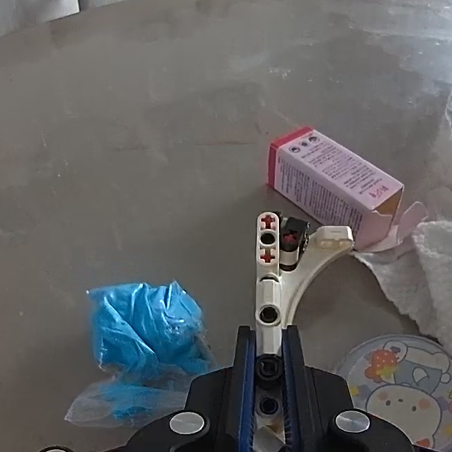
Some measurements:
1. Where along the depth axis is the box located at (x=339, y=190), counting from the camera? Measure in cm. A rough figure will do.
Roughly 19 centimeters.
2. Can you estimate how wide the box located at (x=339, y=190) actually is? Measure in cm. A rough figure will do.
I'd say 4 centimeters.
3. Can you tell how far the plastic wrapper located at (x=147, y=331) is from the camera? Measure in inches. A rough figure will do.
6 inches.
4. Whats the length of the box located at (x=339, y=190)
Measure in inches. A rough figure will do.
It's 3 inches long.
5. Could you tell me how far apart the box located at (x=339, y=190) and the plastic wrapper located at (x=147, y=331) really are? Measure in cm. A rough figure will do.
They're about 11 centimeters apart.
